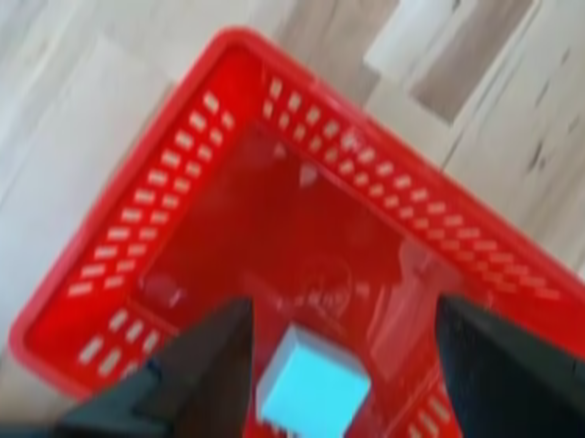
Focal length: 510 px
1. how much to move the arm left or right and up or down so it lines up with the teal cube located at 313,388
0.8 centimetres left and 5.7 centimetres down, roughly.
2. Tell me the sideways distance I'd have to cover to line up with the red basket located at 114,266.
That's 7.4 centimetres left.
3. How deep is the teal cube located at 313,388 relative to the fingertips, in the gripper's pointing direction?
Around 5.3 centimetres to go.
